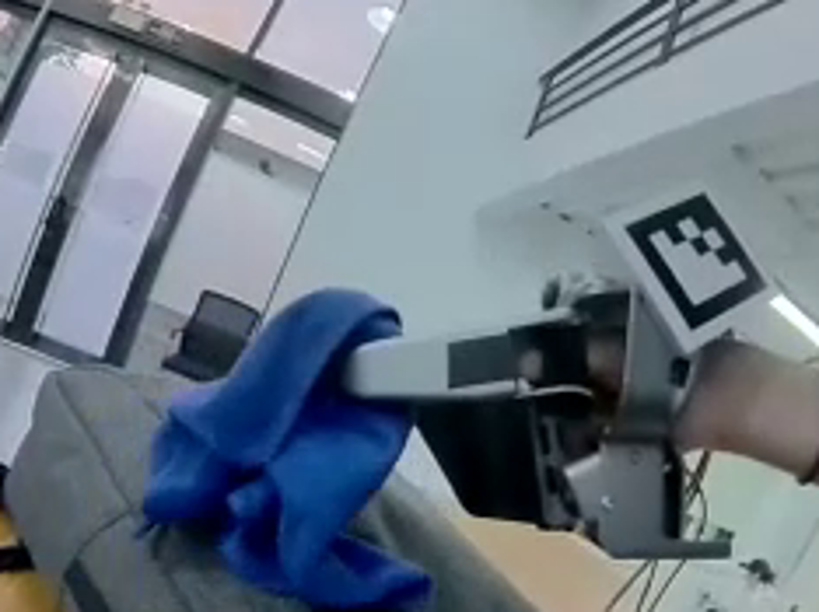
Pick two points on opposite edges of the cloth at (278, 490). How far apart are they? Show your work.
Real span ≈ 11.8 cm
Endpoints: (261, 326), (290, 600)
Span in pixels = √((290 − 261)² + (600 − 326)²) = 276 px
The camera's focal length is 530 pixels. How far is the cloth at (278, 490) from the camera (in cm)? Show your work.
Distance from the camera = focal length × real span / span in pixels = 530 × 11.8 / 276 = 22.7 cm
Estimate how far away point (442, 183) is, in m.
3.862
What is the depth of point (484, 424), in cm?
24.7
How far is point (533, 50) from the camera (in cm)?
379.3
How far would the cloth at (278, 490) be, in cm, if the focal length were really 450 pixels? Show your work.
Distance from the camera = focal length × real span / span in pixels = 450 × 11.8 / 276 = 19.2 cm
